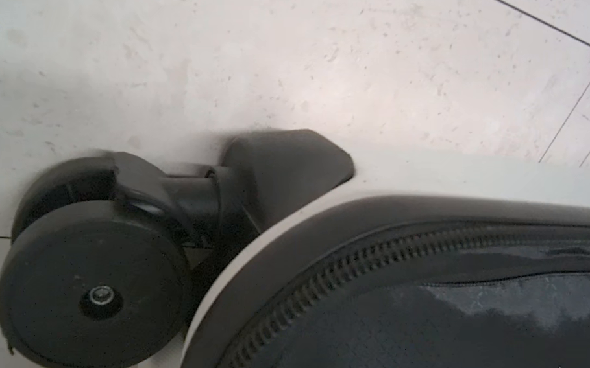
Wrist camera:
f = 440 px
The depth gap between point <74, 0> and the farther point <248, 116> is 0.040 m.
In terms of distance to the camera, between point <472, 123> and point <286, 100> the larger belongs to point <472, 123>.
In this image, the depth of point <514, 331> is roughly 0.183 m.
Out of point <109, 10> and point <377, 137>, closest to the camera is point <109, 10>.
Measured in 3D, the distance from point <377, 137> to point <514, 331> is 0.097 m.
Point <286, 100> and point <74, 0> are 0.081 m apart.
